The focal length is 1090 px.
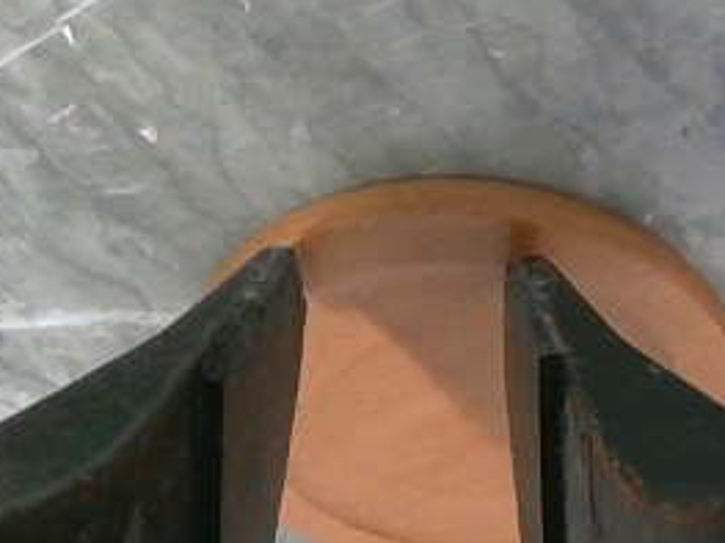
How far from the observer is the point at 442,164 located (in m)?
0.152

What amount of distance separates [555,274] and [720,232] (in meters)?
0.035

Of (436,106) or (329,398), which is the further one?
(329,398)

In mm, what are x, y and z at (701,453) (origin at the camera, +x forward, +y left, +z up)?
(78, -24, -13)

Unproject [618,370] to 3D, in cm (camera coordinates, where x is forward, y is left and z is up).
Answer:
(9.8, -2.3, -0.9)

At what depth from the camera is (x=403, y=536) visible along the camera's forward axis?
0.202 metres

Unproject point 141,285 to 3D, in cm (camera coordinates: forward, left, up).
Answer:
(17.6, 3.5, -0.2)

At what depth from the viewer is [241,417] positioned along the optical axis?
116 millimetres

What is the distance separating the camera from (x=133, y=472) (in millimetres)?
80

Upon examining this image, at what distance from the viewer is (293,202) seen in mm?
160

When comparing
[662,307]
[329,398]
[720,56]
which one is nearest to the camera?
[720,56]

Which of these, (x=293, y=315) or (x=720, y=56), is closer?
(x=720, y=56)

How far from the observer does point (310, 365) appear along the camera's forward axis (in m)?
0.173

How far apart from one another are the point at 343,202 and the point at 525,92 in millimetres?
31

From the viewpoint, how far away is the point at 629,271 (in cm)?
15.1

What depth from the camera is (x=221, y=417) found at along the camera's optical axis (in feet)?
0.348

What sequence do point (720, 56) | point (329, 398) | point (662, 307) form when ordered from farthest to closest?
point (329, 398)
point (662, 307)
point (720, 56)

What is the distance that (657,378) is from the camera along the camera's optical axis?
0.316ft

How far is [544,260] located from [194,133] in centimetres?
5.2

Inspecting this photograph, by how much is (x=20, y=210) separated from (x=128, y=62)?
0.035 metres

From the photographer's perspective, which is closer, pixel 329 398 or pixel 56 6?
pixel 56 6

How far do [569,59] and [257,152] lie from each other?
1.82 inches
